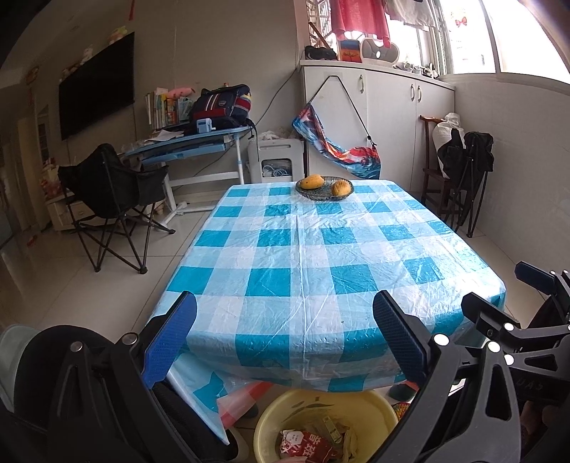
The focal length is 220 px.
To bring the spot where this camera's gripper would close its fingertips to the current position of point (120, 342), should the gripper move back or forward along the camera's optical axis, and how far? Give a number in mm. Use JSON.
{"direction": "back", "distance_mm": 72}

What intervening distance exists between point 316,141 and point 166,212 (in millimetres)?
1235

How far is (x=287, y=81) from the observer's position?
1.29 metres

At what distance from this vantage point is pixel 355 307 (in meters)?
0.22

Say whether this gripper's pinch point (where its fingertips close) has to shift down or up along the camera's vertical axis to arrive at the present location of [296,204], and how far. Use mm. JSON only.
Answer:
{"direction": "up", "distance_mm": 94}

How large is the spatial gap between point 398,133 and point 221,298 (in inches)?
59.73

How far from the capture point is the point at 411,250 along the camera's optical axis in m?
0.31

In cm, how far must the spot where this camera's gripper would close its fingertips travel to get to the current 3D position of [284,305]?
11.6

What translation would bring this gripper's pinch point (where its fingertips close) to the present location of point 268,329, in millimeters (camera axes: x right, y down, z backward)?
(-15, 64, -75)

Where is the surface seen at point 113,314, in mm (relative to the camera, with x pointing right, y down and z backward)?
(-749, 365, -704)

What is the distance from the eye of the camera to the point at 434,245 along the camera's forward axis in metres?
0.31

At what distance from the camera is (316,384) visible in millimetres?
245

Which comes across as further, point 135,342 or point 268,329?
point 268,329

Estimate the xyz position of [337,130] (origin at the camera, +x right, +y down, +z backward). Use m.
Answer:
(0.337, -0.635, -1.254)

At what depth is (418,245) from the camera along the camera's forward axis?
31.3cm

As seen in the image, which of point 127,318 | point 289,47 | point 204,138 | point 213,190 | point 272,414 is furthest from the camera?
point 213,190

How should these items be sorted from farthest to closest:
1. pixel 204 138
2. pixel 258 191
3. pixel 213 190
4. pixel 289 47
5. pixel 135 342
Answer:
pixel 213 190
pixel 289 47
pixel 204 138
pixel 258 191
pixel 135 342

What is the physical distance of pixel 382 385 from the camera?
25.6cm

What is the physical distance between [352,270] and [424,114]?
5.056 ft

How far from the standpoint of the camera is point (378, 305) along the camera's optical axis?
0.346 ft

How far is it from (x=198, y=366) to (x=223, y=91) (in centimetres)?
130.8

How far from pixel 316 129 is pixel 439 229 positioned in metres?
1.07

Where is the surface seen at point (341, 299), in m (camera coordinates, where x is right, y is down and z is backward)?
(0.067, 0.078, -0.238)

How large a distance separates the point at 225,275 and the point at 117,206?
0.84 metres

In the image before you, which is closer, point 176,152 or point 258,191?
point 258,191

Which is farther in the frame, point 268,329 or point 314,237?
point 314,237

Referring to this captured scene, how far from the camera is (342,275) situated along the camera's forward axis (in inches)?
10.85
